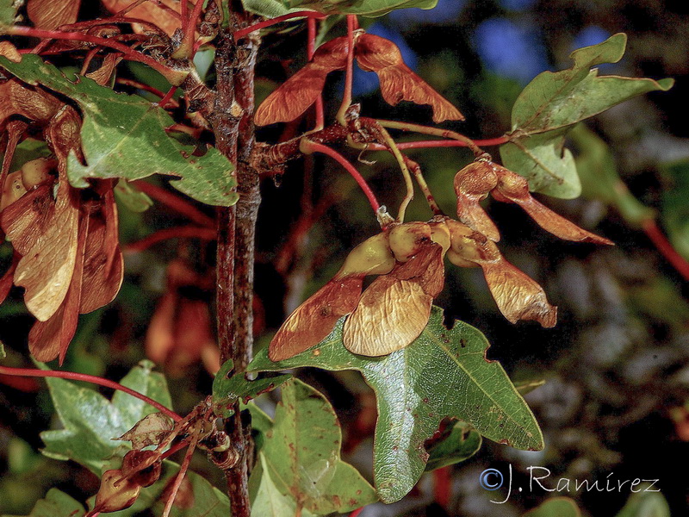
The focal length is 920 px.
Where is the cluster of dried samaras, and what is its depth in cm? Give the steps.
Location: (426, 271)
Opposite edges: (269, 349), (553, 212)
Size in the image = sqrt((553 - 269)^2 + (349 - 212)^2) = 315 px
Physical size ≈ 4.3 cm
Distance from the camera = focal length * physical size / size in the image = 920 * 4.3 / 315 = 12.6 cm
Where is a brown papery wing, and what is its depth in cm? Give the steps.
Location: (63, 318)
Opposite edges: (44, 361), (87, 221)
Size in the image = sqrt((87 - 44)^2 + (361 - 221)^2) = 146 px
Physical size ≈ 2.0 cm
Distance from the camera = focal length * physical size / size in the image = 920 * 2.0 / 146 = 12.6 cm
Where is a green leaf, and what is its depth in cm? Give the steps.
Location: (427, 395)
Opposite edges: (249, 367), (533, 416)
Size in the image = sqrt((533 - 249)^2 + (416 - 367)^2) = 288 px
Physical size ≈ 4.2 cm
Distance from the camera = focal length * physical size / size in the image = 920 * 4.2 / 288 = 13.4 cm
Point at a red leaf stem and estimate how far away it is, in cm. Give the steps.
Location: (87, 39)
Opposite edges: (3, 28), (170, 70)
Size in the image = sqrt((170 - 3)^2 + (70 - 28)^2) = 172 px
Physical size ≈ 2.3 cm
Distance from the camera = focal length * physical size / size in the image = 920 * 2.3 / 172 = 12.3 cm
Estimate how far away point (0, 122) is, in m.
0.121
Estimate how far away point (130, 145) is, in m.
0.117
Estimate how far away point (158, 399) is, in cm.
18.3
